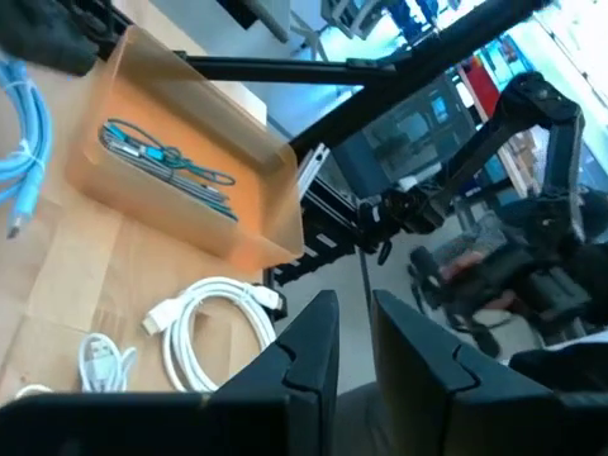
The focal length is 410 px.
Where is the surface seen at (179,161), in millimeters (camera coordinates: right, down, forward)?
(-140, -75, 467)

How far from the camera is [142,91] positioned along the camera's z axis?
486mm

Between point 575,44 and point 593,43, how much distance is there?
16.7cm

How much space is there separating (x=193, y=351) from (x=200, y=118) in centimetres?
30.1

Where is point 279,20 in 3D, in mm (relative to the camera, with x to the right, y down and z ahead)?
(-46, -393, 781)

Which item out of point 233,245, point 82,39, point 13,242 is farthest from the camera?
point 233,245

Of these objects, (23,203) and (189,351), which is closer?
(23,203)

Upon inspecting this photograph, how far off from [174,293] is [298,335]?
0.35 m

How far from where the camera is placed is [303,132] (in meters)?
0.58

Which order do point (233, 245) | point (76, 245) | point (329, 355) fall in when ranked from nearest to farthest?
point (329, 355)
point (76, 245)
point (233, 245)

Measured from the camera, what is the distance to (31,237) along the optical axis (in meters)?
0.32

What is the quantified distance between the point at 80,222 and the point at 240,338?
0.19 metres

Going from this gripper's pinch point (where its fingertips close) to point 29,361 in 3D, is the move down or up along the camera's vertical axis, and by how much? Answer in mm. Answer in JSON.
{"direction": "down", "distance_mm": 71}

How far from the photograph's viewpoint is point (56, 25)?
232 millimetres

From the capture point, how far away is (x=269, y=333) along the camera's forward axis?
1.508ft

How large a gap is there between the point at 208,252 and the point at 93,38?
0.26 meters

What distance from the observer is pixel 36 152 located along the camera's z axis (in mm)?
287

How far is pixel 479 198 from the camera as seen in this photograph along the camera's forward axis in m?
4.00

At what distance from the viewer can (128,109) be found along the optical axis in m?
0.46

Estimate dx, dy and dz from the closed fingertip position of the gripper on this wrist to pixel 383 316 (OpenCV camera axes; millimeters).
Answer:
(5, -1, -19)

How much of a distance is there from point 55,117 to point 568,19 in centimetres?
558.3

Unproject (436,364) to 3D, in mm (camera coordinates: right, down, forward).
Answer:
(22, 22, 66)

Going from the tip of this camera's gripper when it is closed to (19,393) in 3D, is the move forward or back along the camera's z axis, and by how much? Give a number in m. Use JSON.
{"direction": "forward", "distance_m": 0.156}

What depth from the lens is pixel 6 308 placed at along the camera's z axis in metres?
0.28

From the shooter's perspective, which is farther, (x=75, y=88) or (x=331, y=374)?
(x=75, y=88)

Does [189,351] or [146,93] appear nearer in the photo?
[189,351]

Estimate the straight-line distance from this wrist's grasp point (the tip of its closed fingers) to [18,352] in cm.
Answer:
27.3
